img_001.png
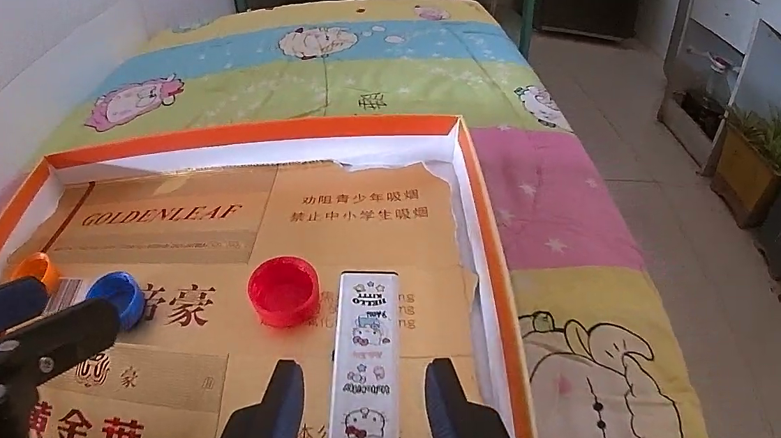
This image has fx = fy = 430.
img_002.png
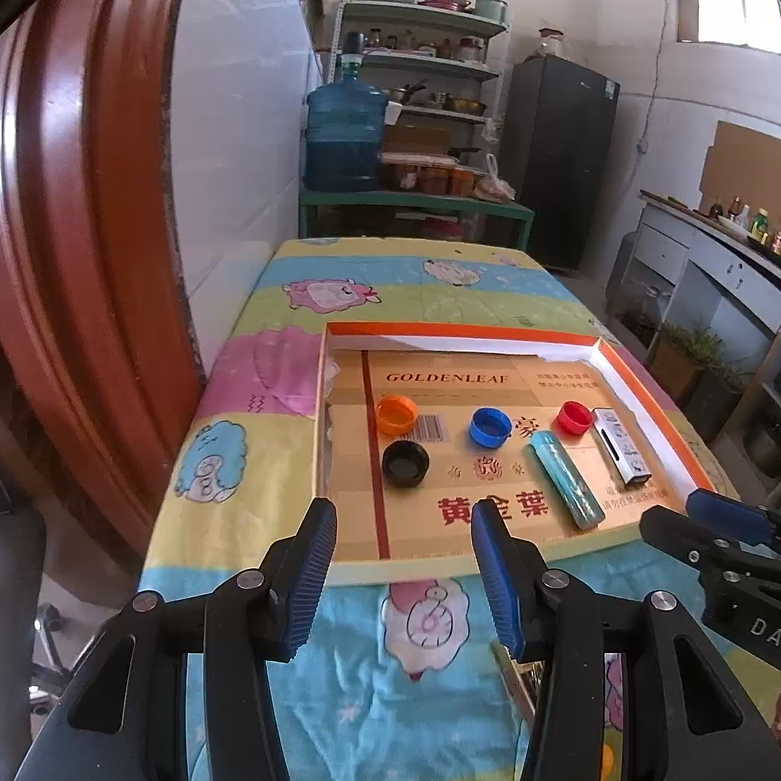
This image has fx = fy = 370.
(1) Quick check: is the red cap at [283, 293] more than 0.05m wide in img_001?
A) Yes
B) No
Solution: B)
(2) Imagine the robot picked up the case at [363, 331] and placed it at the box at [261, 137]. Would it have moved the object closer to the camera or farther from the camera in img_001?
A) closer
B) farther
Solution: B)
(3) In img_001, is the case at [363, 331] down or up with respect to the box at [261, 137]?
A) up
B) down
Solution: B)
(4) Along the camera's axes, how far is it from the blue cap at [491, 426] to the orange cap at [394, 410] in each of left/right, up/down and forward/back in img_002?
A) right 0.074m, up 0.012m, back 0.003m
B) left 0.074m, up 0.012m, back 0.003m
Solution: B)
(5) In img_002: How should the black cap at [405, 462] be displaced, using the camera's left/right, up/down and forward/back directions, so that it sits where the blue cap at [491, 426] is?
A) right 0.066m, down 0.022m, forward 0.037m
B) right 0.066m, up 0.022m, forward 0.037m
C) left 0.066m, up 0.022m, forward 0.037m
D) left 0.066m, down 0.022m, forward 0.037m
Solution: B)
